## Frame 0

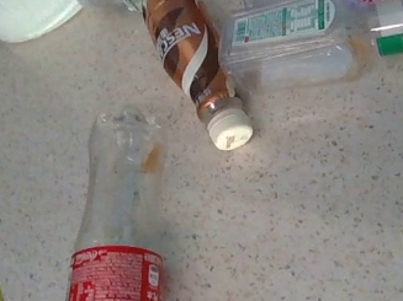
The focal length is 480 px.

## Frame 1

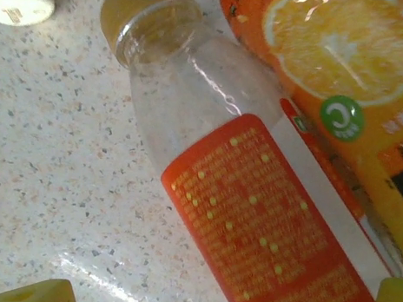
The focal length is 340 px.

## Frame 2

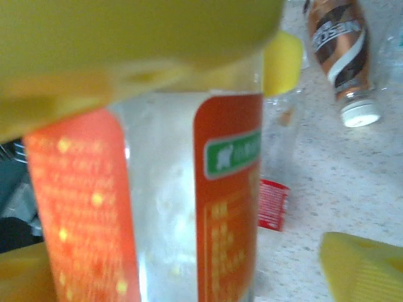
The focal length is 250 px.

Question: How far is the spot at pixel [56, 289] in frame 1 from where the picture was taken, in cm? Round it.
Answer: About 8 cm.

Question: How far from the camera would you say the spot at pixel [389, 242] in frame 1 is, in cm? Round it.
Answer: About 11 cm.

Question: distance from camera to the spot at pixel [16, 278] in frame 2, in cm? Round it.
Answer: About 6 cm.

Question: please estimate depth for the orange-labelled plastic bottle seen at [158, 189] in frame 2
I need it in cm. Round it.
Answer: About 4 cm.

